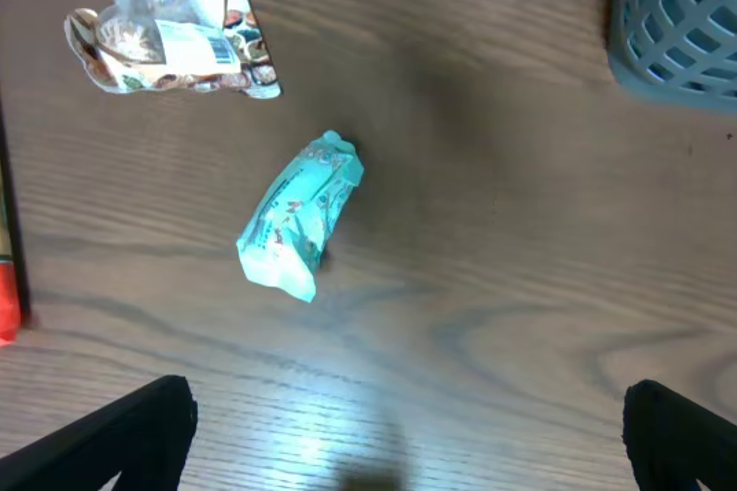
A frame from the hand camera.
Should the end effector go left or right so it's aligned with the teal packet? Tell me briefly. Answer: With the gripper as reference, the teal packet sits to the left.
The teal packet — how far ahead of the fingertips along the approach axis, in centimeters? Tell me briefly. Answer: For the fingertips to be even with the teal packet, the arm must advance 18.5cm.
